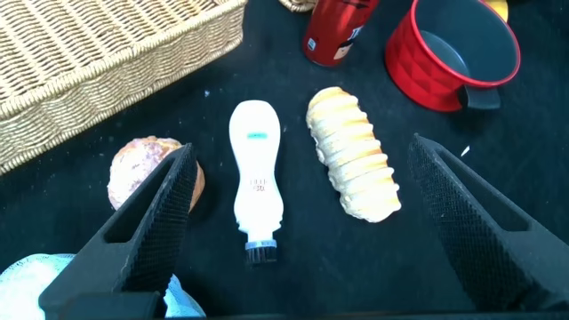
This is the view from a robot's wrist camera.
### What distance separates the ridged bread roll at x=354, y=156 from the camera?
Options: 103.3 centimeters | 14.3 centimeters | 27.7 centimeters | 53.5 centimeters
27.7 centimeters

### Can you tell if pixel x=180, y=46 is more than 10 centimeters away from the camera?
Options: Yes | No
Yes

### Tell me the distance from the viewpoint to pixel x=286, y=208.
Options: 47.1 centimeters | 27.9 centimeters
27.9 centimeters

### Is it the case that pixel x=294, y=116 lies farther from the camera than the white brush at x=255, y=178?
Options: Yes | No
Yes

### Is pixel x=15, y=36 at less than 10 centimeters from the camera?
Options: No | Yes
No

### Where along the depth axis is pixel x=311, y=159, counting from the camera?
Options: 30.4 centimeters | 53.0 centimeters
30.4 centimeters

